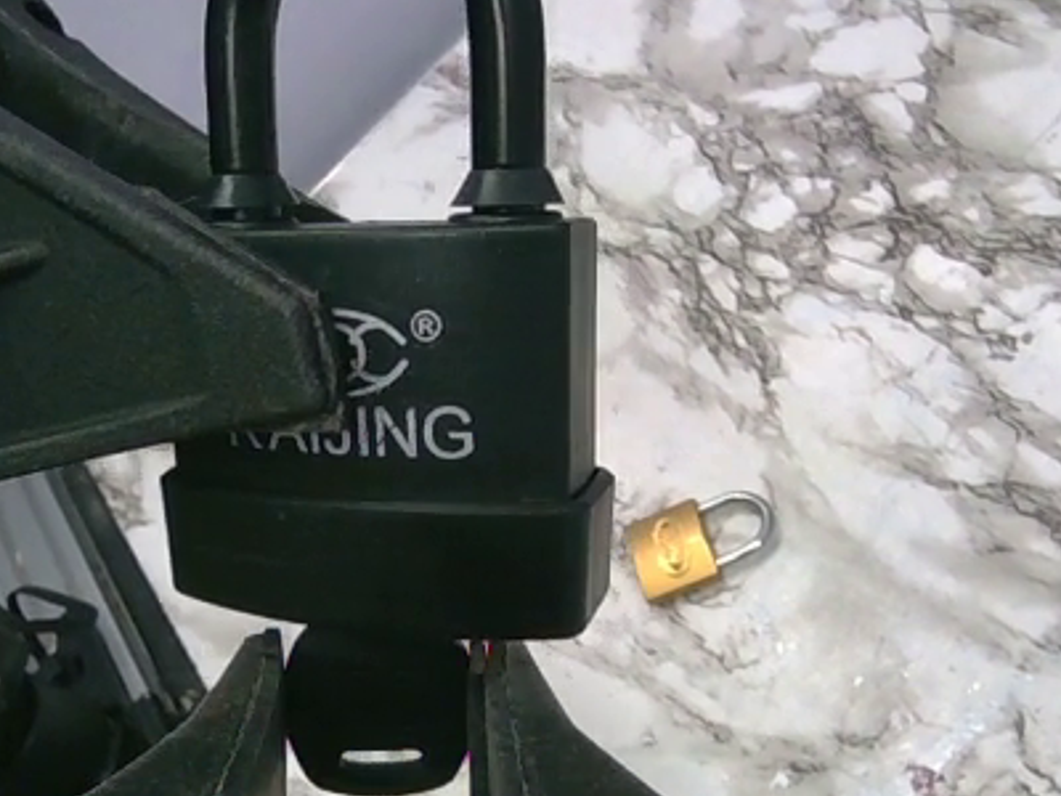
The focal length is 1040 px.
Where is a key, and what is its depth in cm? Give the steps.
Location: (372, 709)
Opposite edges: (366, 794), (382, 638)
Apparent span = sqrt((382 - 366)^2 + (794 - 638)^2) = 157 px
Physical span: about 2.1 cm
Distance from the camera = focal length * physical span / apparent span = 1040 * 2.1 / 157 = 13.9 cm
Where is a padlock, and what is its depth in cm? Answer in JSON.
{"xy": [383, 452], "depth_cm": 12.0}
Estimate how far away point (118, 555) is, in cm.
62.3
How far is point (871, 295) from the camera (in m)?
0.435
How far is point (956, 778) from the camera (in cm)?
33.9
